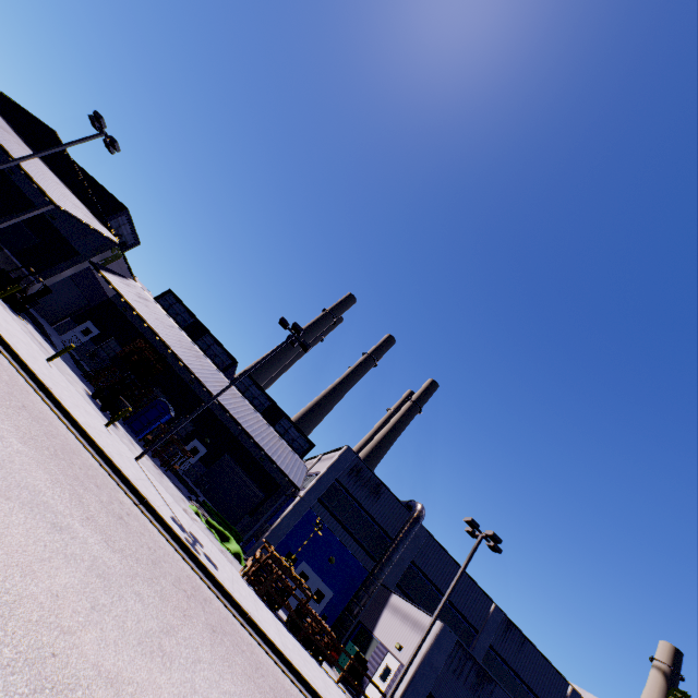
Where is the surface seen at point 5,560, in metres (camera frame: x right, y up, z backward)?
(-4.08, -2.51, -4.15)

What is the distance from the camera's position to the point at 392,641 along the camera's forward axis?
1898 cm

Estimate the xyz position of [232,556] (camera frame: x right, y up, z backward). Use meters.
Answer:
(-6.58, -11.77, -19.77)

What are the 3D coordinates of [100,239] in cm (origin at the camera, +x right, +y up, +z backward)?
(-1986, 877, -2794)

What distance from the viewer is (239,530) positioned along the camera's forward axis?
1138 inches

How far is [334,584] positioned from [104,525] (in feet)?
66.6

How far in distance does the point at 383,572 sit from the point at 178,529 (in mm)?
16537

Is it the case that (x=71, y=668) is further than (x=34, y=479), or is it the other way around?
(x=34, y=479)

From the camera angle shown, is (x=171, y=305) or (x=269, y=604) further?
(x=171, y=305)

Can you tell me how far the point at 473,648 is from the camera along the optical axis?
24.5m

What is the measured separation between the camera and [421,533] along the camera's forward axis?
26156 millimetres

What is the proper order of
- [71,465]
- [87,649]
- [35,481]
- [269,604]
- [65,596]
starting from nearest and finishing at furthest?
[87,649] < [65,596] < [35,481] < [71,465] < [269,604]

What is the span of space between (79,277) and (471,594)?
128 feet

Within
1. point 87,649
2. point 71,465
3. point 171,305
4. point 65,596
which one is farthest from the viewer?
point 171,305

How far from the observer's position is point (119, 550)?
7.24 meters

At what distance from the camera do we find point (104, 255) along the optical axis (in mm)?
27719

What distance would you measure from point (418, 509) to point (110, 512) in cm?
2205

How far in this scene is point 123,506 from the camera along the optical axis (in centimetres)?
986

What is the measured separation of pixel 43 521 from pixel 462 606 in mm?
28782

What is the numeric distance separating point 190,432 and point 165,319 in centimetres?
1048

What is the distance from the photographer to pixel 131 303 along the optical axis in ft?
88.7

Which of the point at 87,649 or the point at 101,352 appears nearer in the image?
the point at 87,649

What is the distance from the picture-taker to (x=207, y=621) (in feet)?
27.9
